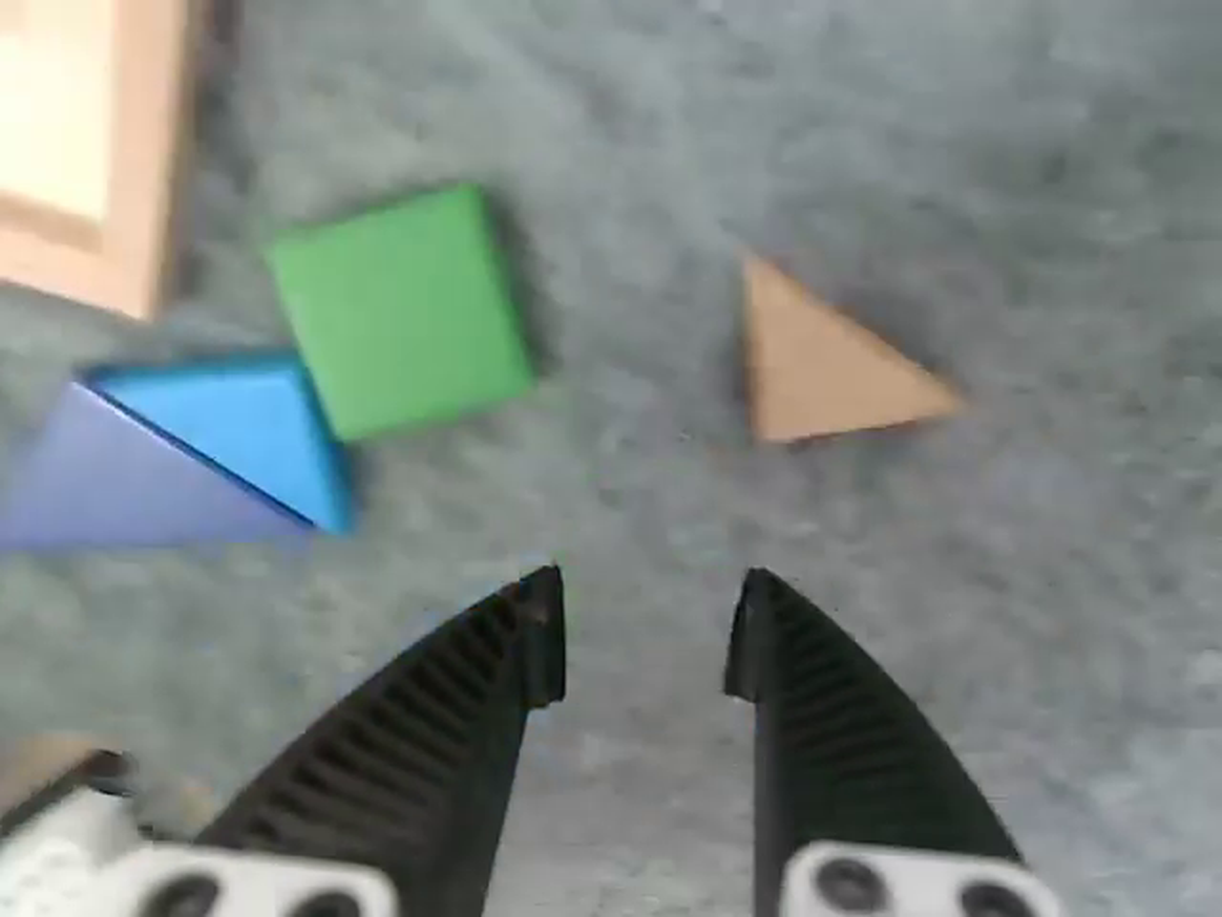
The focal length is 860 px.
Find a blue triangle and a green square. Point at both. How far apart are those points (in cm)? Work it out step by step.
Blue triangle: at (249, 411), depth ≈ 15.0 cm
Green square: at (396, 291), depth ≈ 13.8 cm
Gap across the image ≈ 3.4 cm
Depth gap = 15.0 − 13.8 = 1.2 cm
Total distance = √(gap across the image² + depth gap²) = √(3.4² + 1.2²) = 3.6 cm
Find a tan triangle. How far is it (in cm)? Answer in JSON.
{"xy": [825, 373], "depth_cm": 14.3}
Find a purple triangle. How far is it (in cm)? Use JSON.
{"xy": [104, 482], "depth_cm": 15.7}
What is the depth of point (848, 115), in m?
0.13
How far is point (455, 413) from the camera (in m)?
0.15
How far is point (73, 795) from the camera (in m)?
0.20
